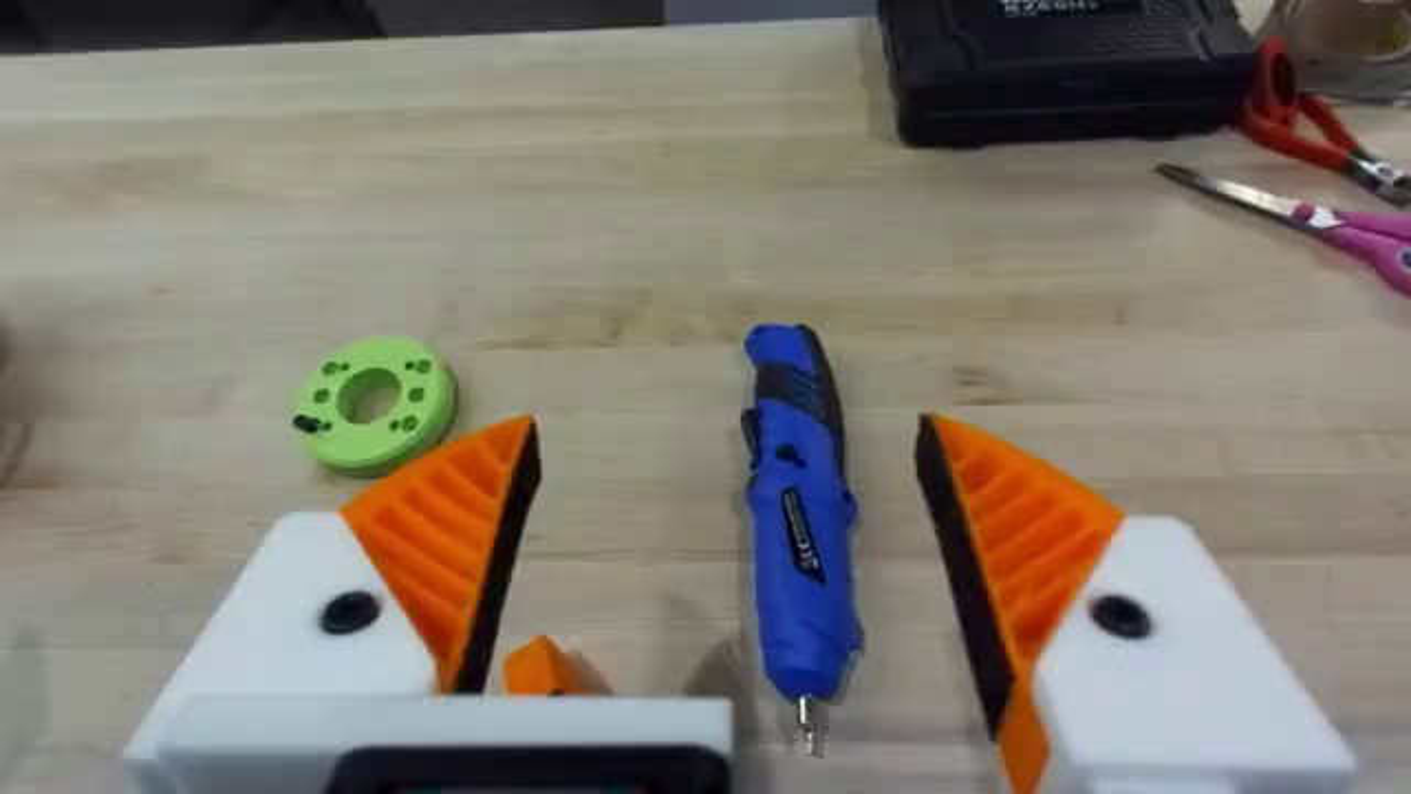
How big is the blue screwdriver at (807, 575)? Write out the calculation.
Real size ≈ 21.6 cm
Endpoints: (787, 327), (822, 742)
Apparent size = √((822 − 787)² + (742 − 327)²) = 416 px
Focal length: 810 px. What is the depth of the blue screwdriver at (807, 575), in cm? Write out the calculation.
Distance from the camera = focal length × real size ÷ apparent size = 810 × 21.6 ÷ 416 = 42.1 cm
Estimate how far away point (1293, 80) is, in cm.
55.2
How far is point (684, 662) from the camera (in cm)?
40.5
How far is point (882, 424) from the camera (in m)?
0.47
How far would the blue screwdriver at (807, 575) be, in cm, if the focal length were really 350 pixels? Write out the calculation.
Distance from the camera = focal length × real size ÷ apparent size = 350 × 21.6 ÷ 416 = 18.2 cm
